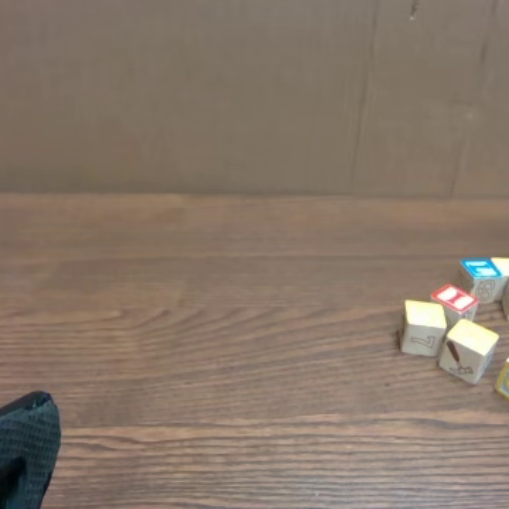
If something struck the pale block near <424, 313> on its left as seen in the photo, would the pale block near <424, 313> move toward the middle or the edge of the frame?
the edge
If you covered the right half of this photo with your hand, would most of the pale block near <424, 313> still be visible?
no
